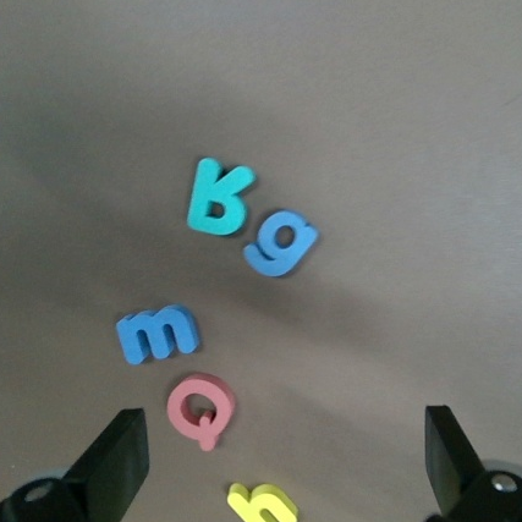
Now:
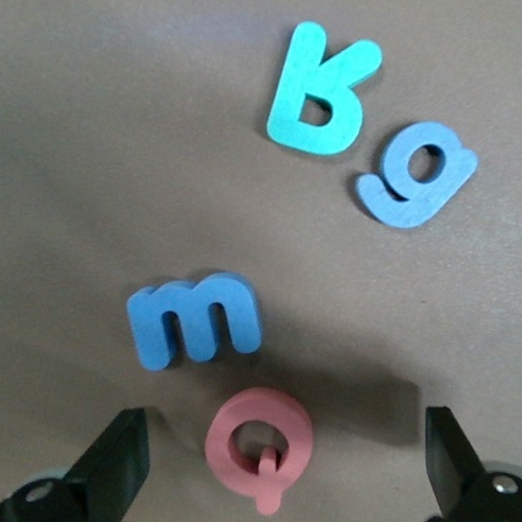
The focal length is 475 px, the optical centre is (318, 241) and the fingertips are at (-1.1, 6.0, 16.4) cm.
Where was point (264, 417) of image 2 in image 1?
[200, 391]
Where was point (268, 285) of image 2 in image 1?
[199, 310]
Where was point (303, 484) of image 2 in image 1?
[228, 430]
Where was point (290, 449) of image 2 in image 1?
[218, 409]
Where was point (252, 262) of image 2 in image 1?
[189, 297]
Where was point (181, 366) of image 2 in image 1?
[150, 361]
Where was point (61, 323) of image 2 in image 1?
[80, 337]
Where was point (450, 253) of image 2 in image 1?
[308, 289]
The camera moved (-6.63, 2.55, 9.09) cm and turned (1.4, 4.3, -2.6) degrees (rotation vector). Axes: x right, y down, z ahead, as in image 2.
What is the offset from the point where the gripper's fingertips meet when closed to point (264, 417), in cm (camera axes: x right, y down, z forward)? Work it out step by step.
Same point in image 1: (200, 391)
Lens distortion: small
Without the rotation = (200, 391) rotated by (-1.4, -4.3, 2.6) degrees = (153, 401)
Shift in x = 153 - 264 = -111 px
Pixels from centre = 153 - 318 = -165 px
Depth = (focal length · move right - pixels from centre · move ahead) / shift = (475 · (-6.63) - (-165) · 9.09) / (-111) = (-3149.25 - (-1499.85)) / (-111) = -1649.4 / (-111) = 14.9 cm
Right of the camera = (x - centre x) · depth / focal length = (264 - 318) · 14.9 / 475 = -1.7 cm
Down from the camera = (y - centre y) · depth / focal length = (417 - 241) · 14.9 / 475 = 5.5 cm
From the fingertips = (right, down, depth) - fingertips = (-1.7, 5.5, 14.9) - (-1.1, 6.0, 16.4) = (-0.6, -0.5, -1.5) cm
Between the fingers? yes
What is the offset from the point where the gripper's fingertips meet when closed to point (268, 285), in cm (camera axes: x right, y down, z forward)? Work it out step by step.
Same point in image 1: (199, 310)
Lens distortion: small
Without the rotation = (199, 310) rotated by (-1.4, -4.3, 2.6) degrees = (156, 317)
Shift in x = 156 - 268 = -112 px
Pixels from centre = 156 - 318 = -162 px
Depth = (focal length · move right - pixels from centre · move ahead) / shift = (475 · (-6.63) - (-162) · 9.09) / (-112) = (-3149.25 - (-1472.58)) / (-112) = -1676.67 / (-112) = 15.0 cm
Right of the camera = (x - centre x) · depth / focal length = (268 - 318) · 15.0 / 475 = -1.6 cm
Down from the camera = (y - centre y) · depth / focal length = (285 - 241) · 15.0 / 475 = 1.4 cm
From the fingertips = (right, down, depth) - fingertips = (-1.6, 1.4, 15.0) - (-1.1, 6.0, 16.4) = (-0.5, -4.6, -1.4) cm
Between the fingers? no
